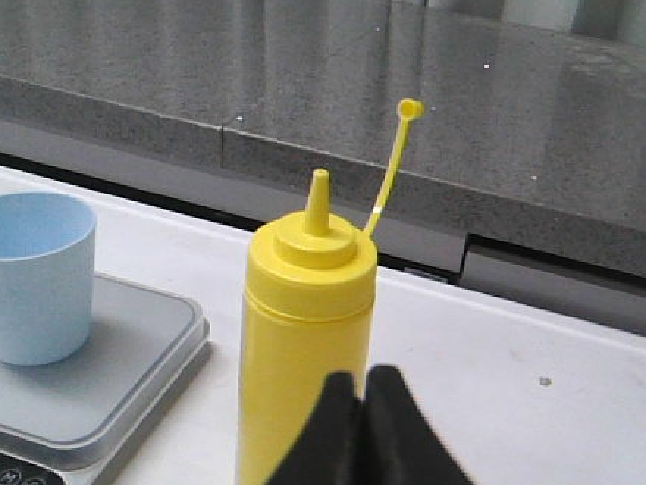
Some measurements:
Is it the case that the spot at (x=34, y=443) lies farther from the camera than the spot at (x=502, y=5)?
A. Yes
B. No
B.

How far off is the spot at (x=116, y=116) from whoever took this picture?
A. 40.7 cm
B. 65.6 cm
B.

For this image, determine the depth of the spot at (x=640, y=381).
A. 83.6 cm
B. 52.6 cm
B.

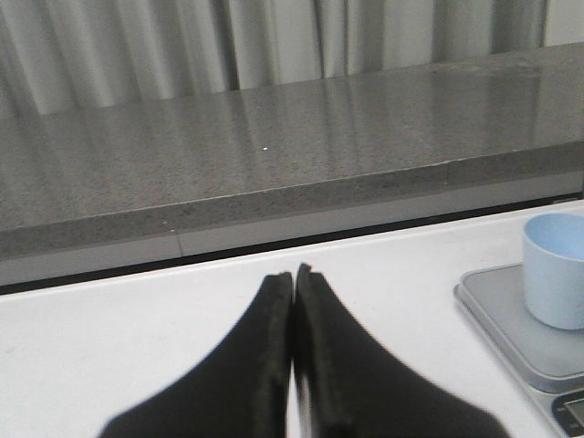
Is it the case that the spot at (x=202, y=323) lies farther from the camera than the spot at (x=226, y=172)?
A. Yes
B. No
B.

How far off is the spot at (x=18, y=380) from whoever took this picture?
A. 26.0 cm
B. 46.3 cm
B.

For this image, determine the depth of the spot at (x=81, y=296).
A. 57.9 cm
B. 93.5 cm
A.

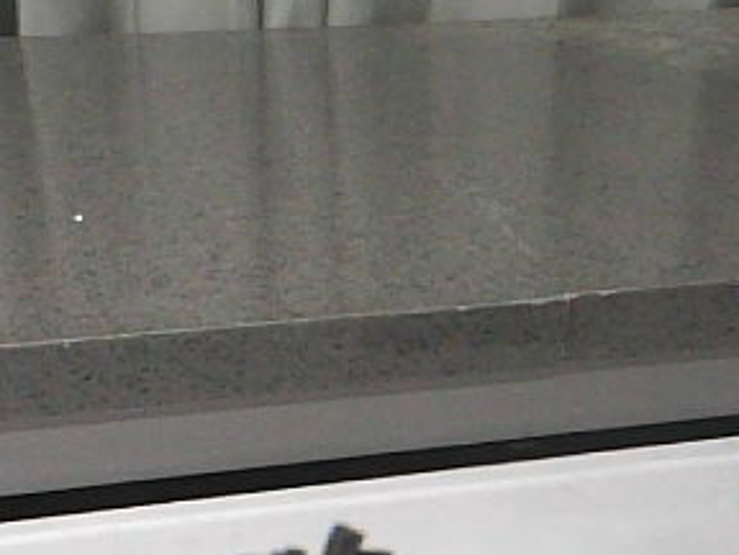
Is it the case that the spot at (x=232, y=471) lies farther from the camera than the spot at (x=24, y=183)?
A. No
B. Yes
A.

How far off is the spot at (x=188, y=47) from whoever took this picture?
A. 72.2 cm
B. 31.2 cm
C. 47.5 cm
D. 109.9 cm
D.

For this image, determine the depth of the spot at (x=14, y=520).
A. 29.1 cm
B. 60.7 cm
B.

